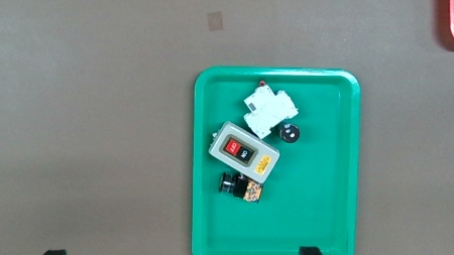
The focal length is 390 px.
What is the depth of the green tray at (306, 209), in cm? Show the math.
Real size ~ 26.1 cm
Edges: (194, 168), (356, 171)
Apparent size = sqrt((356 - 194)**2 + (171 - 168)**2) = 162 px
Distance from the camera = focal length * real size / apparent size = 390 * 26.1 / 162 = 62.8 cm
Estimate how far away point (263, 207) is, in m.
0.652
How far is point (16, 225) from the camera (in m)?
0.655
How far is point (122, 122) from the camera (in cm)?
64.7
